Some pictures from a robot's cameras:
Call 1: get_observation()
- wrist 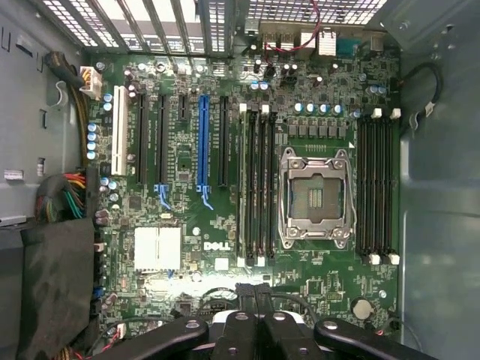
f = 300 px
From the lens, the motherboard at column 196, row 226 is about 30 cm away.
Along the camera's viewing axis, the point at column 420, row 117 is 29 cm out.
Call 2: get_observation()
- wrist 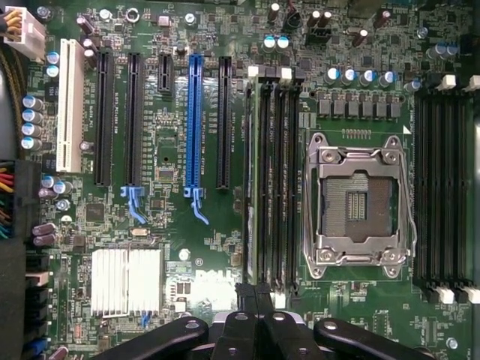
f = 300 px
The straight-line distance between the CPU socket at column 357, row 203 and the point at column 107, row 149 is 18 cm.
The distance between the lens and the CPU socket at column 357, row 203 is 21 cm.
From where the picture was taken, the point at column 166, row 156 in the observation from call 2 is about 21 cm away.
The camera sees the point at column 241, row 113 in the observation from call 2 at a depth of 21 cm.
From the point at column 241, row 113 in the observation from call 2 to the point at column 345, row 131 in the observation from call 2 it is 8 cm.
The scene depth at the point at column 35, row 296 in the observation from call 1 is 19 cm.
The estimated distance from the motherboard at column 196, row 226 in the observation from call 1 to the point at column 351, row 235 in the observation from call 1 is 16 cm.
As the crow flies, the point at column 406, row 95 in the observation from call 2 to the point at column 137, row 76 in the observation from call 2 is 20 cm.
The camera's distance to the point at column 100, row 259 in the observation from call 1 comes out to 29 cm.
